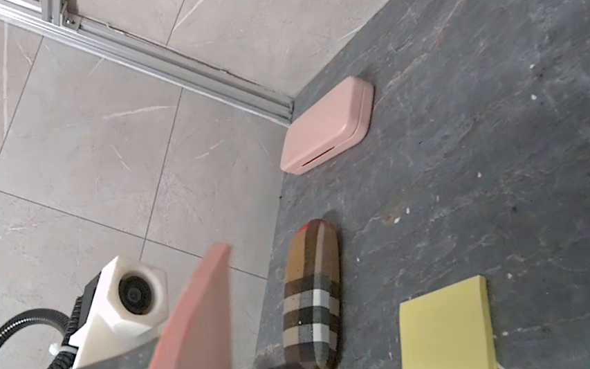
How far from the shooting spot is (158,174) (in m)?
0.741

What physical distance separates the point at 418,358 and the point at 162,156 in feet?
1.665

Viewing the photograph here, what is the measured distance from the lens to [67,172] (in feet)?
2.204

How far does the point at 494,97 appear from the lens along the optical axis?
1.402 ft

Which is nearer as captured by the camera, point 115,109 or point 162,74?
point 115,109

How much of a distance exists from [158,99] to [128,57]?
3.31 inches

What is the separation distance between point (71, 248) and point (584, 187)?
58.4cm

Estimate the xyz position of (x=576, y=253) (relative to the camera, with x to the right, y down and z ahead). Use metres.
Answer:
(0.153, 0.038, 0.327)

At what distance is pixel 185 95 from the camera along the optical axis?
0.812 m

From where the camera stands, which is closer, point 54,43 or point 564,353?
point 564,353

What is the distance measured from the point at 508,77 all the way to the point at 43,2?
64.3cm

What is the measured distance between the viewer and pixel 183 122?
794 millimetres

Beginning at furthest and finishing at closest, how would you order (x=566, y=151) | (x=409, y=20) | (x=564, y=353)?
(x=409, y=20) → (x=566, y=151) → (x=564, y=353)

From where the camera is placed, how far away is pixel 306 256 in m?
0.530

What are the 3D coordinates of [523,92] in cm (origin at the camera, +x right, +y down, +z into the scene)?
(15.5, -6.1, 40.4)

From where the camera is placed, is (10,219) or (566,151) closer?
(566,151)

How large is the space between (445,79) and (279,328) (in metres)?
0.324

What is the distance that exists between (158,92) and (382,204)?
463 millimetres

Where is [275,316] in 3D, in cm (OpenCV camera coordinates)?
(-3.1, 16.2, 62.9)

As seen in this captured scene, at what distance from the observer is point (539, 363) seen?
0.321 m

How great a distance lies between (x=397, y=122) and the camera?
533 millimetres

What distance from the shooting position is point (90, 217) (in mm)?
666

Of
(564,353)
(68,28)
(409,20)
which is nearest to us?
(564,353)
